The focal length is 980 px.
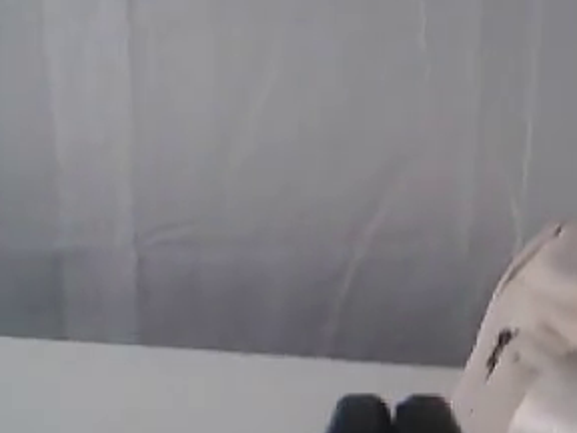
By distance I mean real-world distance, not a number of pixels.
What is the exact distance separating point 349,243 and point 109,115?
216 mm

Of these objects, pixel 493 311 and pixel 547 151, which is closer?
pixel 493 311

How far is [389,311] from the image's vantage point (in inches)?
31.35

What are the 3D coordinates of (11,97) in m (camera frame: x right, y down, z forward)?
(-0.218, -0.095, 0.808)

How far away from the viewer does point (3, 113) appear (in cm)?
81.2

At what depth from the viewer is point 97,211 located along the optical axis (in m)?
0.818

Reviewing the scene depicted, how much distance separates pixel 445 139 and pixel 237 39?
0.179m

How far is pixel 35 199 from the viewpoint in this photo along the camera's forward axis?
2.704 feet

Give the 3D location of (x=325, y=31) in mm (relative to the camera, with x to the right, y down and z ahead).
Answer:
(29, -142, 755)

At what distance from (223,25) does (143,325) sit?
257 millimetres

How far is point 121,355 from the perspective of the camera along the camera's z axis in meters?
0.768

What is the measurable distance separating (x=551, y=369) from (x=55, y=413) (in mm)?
409

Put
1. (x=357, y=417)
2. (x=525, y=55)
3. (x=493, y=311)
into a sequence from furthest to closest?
1. (x=525, y=55)
2. (x=493, y=311)
3. (x=357, y=417)

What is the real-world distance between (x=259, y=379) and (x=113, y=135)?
9.03 inches

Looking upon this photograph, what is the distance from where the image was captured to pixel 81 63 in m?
0.793

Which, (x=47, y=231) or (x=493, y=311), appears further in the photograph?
(x=47, y=231)

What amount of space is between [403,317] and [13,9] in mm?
391

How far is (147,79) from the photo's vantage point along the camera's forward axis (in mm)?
787

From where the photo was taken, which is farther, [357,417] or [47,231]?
[47,231]

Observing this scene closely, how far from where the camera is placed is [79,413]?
0.672m

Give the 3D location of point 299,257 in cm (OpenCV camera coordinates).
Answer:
(0.9, 3.3, 79.9)

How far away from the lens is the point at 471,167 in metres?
0.759

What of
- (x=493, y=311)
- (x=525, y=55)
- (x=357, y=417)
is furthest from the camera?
(x=525, y=55)
